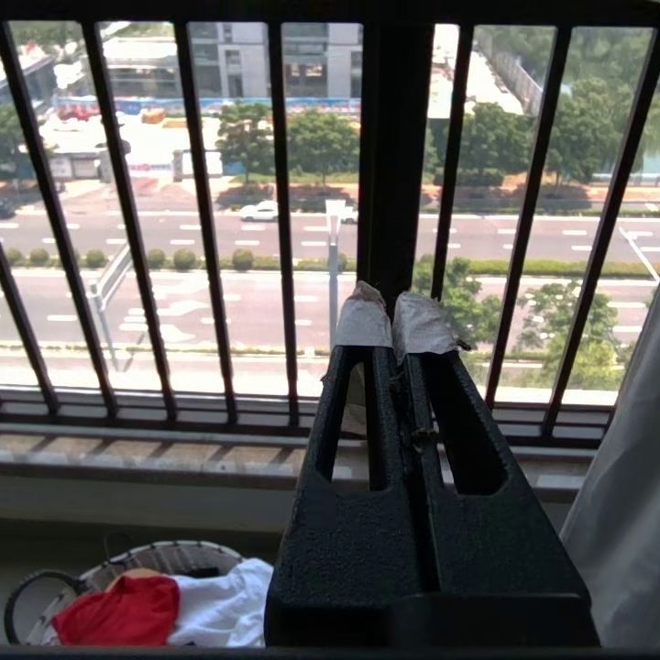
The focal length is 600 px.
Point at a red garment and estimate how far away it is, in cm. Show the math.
Location: (122, 617)
Edge pixels: (63, 610), (178, 610)
Size in pixels = 178 − 63 = 115 px
True size ≈ 15.7 cm
Depth = focal length × true size / size in pixels = 600 × 15.7 / 115 = 81.9 cm
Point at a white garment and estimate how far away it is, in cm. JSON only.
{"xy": [220, 610], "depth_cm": 86.5}
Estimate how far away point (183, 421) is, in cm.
120.1
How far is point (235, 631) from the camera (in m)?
0.833
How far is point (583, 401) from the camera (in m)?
1.182
